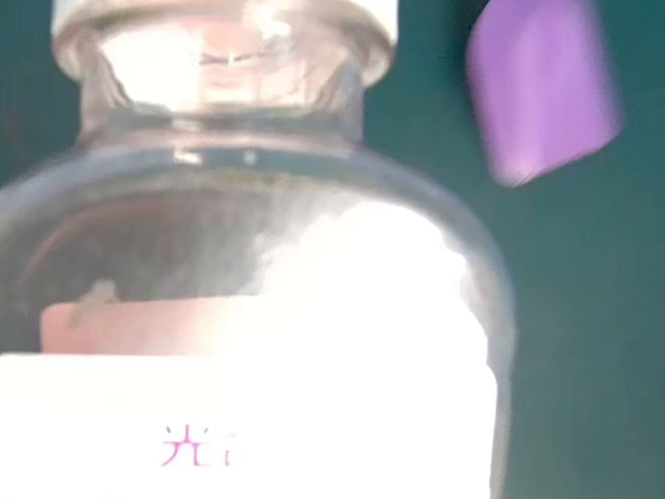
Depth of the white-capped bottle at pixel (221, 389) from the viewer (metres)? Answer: 0.057
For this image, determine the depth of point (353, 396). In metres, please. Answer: 0.061
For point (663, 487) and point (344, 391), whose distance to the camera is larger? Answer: point (663, 487)
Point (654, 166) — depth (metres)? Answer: 0.369
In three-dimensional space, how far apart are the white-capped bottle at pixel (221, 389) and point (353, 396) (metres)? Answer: 0.014
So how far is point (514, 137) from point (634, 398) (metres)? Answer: 0.137
